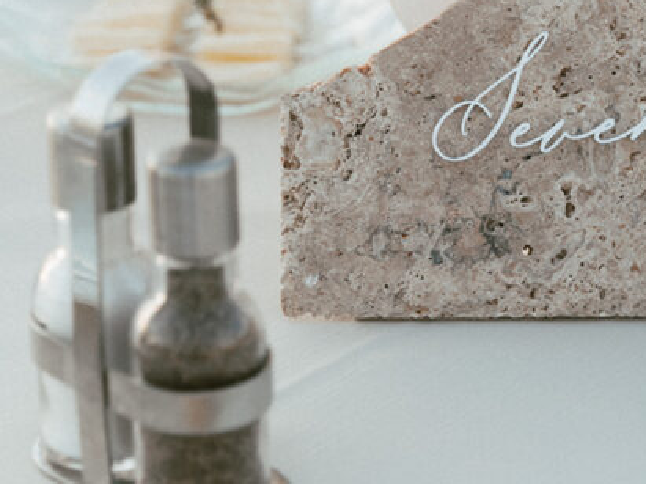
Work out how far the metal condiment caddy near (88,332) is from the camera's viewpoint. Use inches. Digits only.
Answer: 29.8
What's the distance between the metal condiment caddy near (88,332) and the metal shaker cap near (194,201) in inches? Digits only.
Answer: 2.2
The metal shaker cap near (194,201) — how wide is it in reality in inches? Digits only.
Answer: 0.9
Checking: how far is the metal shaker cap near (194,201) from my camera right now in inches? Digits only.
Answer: 28.6
